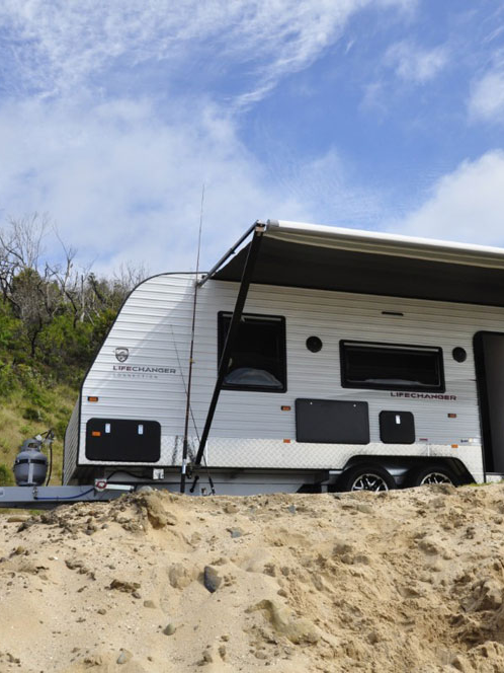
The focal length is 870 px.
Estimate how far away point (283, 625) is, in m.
3.607
